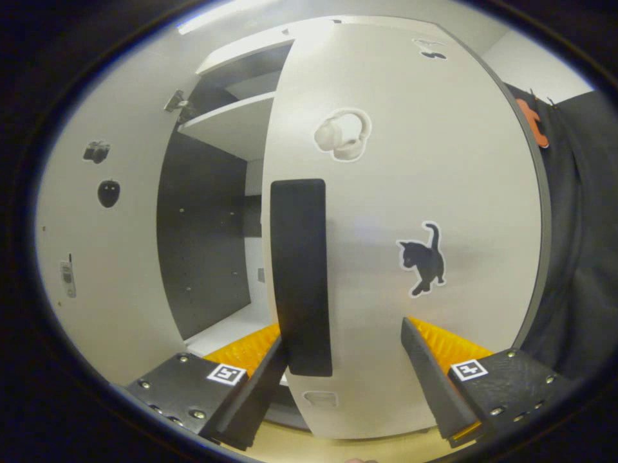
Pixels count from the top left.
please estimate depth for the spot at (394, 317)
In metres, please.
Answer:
0.131 m
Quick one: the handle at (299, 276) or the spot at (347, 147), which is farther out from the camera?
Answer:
the spot at (347, 147)
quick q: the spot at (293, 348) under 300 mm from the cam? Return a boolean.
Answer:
true
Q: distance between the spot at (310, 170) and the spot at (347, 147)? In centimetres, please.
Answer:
3.3 cm
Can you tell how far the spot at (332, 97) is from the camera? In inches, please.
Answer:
5.4 in
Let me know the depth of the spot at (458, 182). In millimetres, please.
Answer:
119 mm
